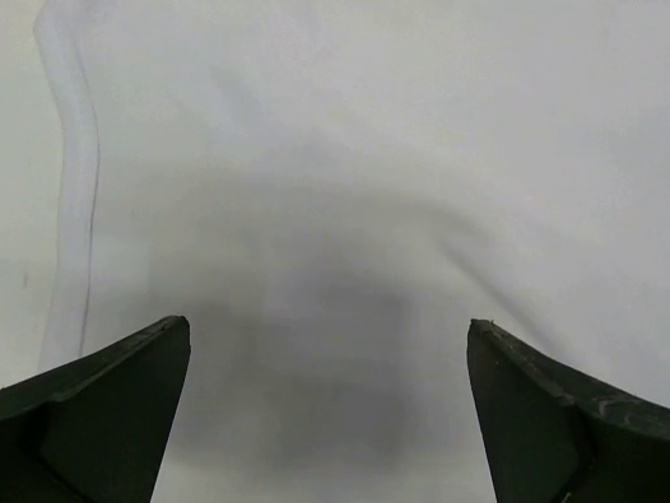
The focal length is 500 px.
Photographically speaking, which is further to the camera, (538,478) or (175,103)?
(175,103)

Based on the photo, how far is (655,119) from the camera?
0.184m

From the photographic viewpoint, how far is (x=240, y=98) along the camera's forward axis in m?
0.185

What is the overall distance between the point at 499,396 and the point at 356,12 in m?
0.140

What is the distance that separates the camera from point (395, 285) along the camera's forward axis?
193 millimetres

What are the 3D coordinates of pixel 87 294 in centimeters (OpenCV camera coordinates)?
(-9.7, 1.7, 19.5)

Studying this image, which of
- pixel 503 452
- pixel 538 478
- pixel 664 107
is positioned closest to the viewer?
pixel 538 478

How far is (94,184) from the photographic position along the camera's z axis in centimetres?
19.0

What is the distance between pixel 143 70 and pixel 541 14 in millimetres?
145

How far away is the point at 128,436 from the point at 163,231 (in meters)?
0.098

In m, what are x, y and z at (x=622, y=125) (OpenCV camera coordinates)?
(0.107, -0.047, 0.185)

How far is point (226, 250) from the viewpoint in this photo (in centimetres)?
19.2

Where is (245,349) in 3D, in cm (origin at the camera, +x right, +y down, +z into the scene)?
(-3.5, 3.9, 19.7)

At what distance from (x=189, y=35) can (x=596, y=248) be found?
0.563ft

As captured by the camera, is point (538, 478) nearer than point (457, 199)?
Yes

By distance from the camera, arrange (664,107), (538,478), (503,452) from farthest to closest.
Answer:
(664,107) > (503,452) > (538,478)

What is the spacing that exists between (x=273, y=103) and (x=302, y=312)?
7.9 cm

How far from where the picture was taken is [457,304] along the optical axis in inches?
7.62

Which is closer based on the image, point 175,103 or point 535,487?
point 535,487

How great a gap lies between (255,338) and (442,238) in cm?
8.2

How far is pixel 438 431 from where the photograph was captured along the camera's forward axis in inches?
7.88

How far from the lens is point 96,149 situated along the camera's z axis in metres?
0.188

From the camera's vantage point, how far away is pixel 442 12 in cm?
18.1
